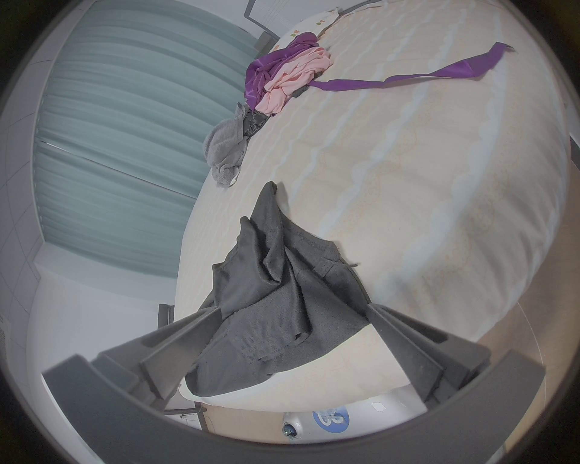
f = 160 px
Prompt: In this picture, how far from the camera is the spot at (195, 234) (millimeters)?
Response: Roughly 741 mm

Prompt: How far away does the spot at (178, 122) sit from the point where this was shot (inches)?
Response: Roughly 41.0 in

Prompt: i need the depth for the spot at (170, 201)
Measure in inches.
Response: Roughly 57.8 in

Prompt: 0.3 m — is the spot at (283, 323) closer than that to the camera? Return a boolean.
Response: True

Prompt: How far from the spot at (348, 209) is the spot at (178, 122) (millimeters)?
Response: Roughly 1697 mm

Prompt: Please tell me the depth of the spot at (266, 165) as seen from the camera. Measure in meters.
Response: Roughly 0.288 m

